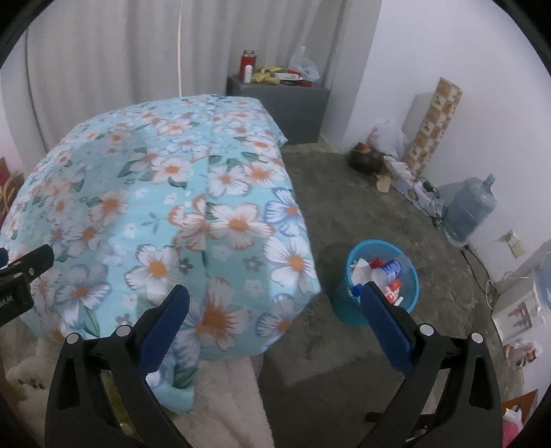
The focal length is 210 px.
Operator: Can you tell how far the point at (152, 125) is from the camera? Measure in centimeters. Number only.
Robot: 35.4
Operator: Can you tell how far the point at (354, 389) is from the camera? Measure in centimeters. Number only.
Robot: 49.1
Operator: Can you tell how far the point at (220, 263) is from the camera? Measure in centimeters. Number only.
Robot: 19.7
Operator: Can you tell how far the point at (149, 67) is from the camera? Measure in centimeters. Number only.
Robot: 74.4
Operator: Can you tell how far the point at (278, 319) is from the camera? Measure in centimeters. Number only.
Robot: 18.8
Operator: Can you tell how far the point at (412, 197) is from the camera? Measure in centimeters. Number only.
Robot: 108.6
